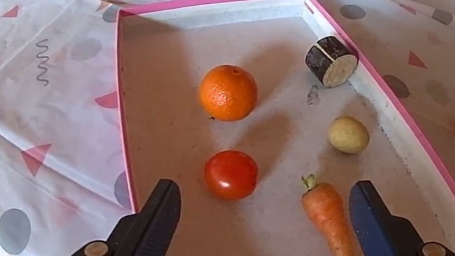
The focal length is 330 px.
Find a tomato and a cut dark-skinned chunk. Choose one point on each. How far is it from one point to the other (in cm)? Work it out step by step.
Tomato: pixel (231, 174), depth: about 17.4 cm
Cut dark-skinned chunk: pixel (331, 62), depth: about 23.9 cm
Difference in the image plane: about 9.7 cm
Depth difference = 23.9 - 17.4 = 6.5 cm
Total distance = sqrt(difference in the image plane^2 + depth difference^2) = sqrt(9.7^2 + 6.5^2) = 11.7 cm
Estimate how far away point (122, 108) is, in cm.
19.1
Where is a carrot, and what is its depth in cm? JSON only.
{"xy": [331, 221], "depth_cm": 16.8}
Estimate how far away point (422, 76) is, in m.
0.305
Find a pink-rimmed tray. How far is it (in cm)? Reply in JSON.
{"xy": [420, 149], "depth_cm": 20.4}
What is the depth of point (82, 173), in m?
0.181
